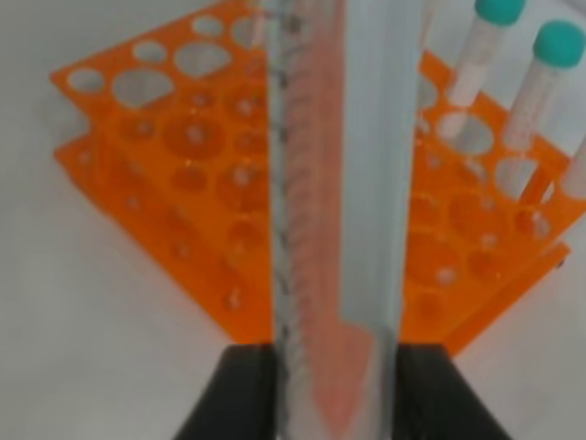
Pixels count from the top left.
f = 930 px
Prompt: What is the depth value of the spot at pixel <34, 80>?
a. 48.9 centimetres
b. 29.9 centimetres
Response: a

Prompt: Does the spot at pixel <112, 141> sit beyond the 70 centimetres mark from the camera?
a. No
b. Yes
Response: a

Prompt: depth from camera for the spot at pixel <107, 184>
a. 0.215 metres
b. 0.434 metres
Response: b

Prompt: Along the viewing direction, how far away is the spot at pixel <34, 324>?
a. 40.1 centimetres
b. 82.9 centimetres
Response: a

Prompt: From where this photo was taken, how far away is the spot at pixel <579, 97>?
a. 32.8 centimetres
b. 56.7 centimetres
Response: b

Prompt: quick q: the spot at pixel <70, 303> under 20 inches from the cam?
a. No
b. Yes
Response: b

